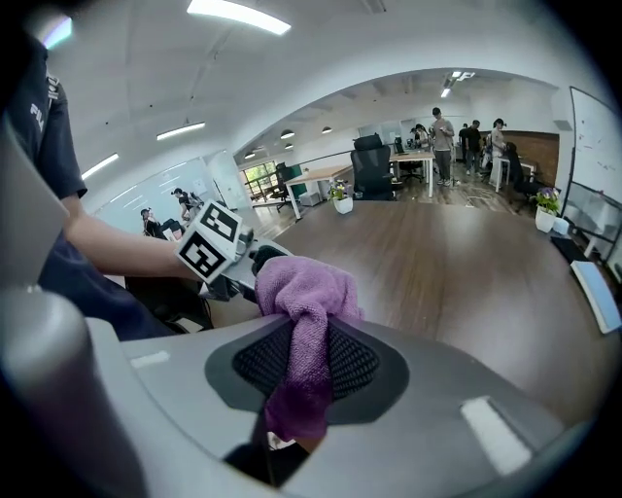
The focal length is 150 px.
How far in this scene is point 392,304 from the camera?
0.799 feet

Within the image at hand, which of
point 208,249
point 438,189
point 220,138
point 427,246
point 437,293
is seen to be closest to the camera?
point 208,249

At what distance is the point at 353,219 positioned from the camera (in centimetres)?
58.2

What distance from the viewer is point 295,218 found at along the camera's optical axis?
3.053m

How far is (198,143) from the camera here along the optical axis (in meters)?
3.459

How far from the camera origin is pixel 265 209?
4399 millimetres

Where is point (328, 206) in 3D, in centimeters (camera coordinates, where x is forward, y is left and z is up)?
(79.1, -10.1, 20.2)

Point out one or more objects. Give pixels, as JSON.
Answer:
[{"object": "cloth", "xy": [302, 293]}]

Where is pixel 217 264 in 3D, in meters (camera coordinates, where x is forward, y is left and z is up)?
(0.163, 0.115, -0.026)

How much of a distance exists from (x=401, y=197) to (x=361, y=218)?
2.531m

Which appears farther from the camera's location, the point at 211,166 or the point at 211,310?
the point at 211,166

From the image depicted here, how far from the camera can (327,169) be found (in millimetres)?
2511

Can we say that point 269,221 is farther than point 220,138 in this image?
No

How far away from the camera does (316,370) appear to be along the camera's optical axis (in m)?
0.084

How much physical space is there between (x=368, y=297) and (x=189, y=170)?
566.0cm

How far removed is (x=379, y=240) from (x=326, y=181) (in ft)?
9.888

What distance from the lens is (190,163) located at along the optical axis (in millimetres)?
3522

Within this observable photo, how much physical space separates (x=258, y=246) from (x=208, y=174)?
5598mm
